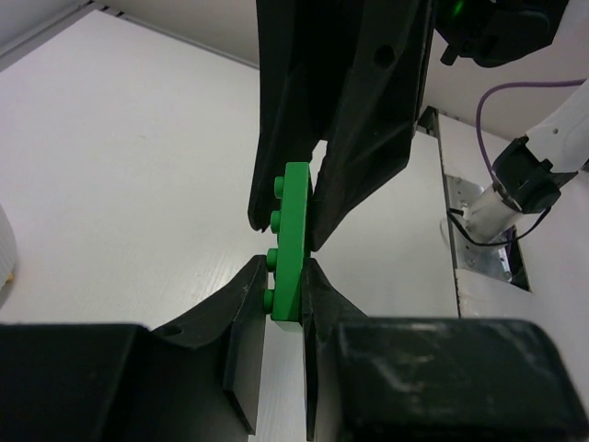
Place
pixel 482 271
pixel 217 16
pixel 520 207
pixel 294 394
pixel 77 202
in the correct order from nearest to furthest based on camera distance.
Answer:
pixel 294 394
pixel 77 202
pixel 520 207
pixel 482 271
pixel 217 16

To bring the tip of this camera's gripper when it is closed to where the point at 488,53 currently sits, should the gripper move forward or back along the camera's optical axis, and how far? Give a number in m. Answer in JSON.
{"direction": "forward", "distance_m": 0.090}

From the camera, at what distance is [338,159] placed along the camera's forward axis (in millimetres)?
148

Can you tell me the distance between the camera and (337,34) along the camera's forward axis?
0.170 m

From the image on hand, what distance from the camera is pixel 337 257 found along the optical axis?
0.472 m

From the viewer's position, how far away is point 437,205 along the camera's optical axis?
595 mm

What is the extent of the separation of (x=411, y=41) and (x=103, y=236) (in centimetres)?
37.4

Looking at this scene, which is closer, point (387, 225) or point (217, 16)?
point (387, 225)

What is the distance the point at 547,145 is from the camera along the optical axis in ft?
1.430

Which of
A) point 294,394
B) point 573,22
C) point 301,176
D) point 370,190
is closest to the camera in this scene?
point 301,176

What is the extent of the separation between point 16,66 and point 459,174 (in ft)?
2.404

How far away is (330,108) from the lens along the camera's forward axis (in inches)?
7.70

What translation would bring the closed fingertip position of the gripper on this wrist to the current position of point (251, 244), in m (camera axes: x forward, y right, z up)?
(0.296, -0.050, -0.007)

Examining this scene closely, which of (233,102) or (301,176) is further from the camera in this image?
(233,102)

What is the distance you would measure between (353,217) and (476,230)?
0.198 metres

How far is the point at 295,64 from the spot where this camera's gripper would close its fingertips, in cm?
9.0

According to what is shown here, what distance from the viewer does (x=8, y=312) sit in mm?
325

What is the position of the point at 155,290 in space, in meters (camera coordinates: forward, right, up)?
(0.377, -0.149, -0.068)

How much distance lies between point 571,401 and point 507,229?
0.602m

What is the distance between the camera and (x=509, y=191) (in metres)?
0.488

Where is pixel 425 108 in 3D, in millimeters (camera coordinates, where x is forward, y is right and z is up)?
(784, 282, 258)

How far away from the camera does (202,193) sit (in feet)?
1.544

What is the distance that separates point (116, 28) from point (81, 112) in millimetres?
243

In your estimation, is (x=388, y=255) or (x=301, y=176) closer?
(x=301, y=176)

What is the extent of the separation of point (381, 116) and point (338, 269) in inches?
12.65

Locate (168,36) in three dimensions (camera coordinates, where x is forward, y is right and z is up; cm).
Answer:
(67.2, -24.2, 35.7)

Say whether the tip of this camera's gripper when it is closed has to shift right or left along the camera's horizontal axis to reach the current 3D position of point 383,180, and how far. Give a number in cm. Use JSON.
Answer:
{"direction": "right", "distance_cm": 4.9}
